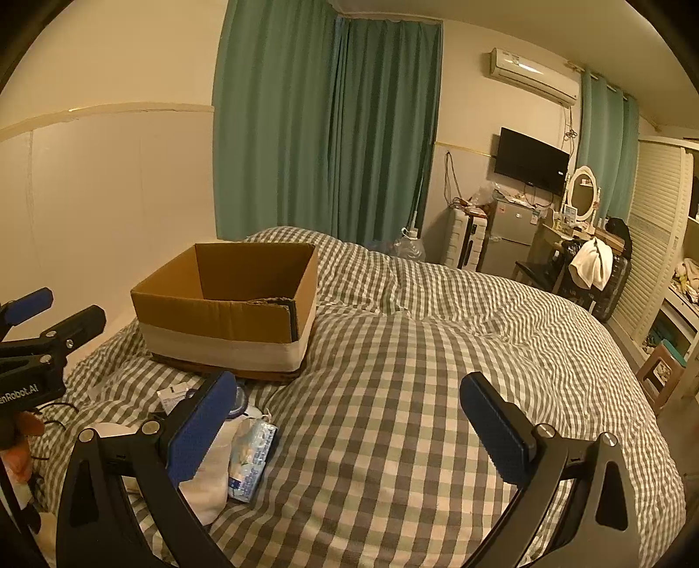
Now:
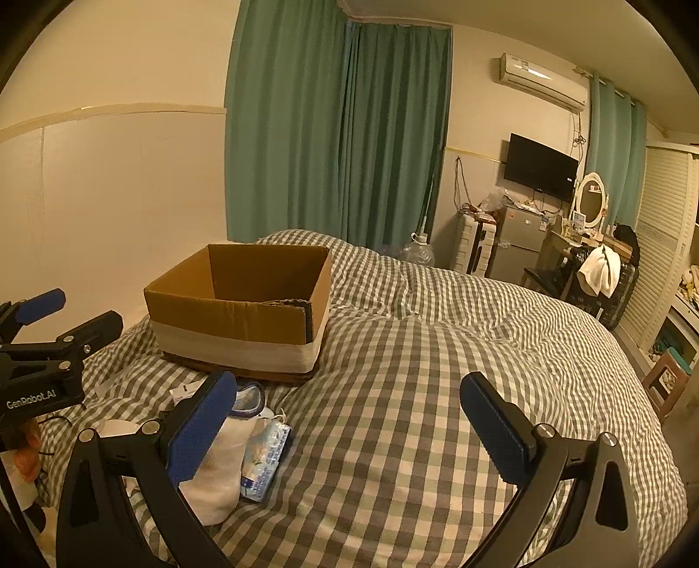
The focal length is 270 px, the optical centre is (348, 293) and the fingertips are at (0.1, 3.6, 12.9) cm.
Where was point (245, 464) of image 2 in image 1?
[232, 465]
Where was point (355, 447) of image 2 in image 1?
[340, 446]
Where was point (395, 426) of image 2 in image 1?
[380, 425]
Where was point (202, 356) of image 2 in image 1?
[189, 356]
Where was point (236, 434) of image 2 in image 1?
[219, 436]
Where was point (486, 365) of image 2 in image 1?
[475, 361]
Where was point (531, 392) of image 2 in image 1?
[522, 388]
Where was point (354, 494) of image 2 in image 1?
[339, 495]
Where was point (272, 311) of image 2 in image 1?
[257, 310]
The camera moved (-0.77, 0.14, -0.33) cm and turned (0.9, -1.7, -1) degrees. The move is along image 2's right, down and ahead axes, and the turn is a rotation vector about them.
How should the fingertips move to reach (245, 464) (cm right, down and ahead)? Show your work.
Same point in image 1: (232, 465)
Lens distortion: too large to triangulate
Estimated depth ≈ 17.2 cm
Right of the camera ≈ -8.2 cm
Down from the camera ≈ 13.6 cm
From the fingertips = (right, down, depth) − fingertips = (-8.2, 13.6, 17.2) − (0.1, 3.6, 12.9) = (-8.3, 10.0, 4.3) cm
Between the fingers? no
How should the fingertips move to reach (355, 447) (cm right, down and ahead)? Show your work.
Same point in image 1: (340, 446)
Lens distortion: too large to triangulate
Estimated depth ≈ 16.9 cm
Right of the camera ≈ 0.5 cm
Down from the camera ≈ 10.8 cm
From the fingertips = (right, down, depth) − fingertips = (0.5, 10.8, 16.9) − (0.1, 3.6, 12.9) = (0.4, 7.2, 4.0) cm
Between the fingers? no
